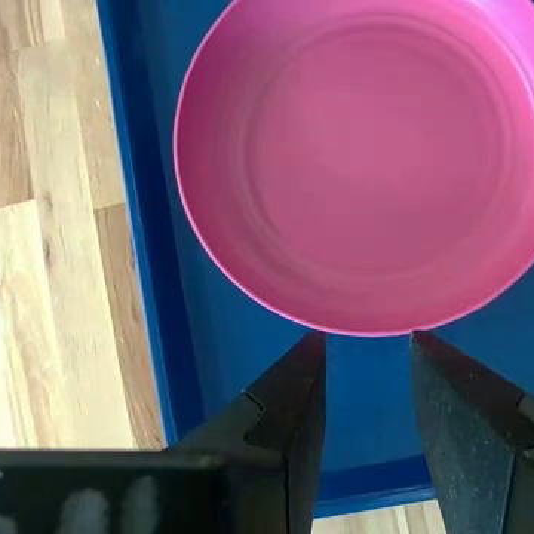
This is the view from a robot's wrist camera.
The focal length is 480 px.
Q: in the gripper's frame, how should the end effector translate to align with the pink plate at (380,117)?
right by 2.4 cm, up by 4.2 cm
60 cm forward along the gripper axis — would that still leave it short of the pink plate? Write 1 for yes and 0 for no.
0
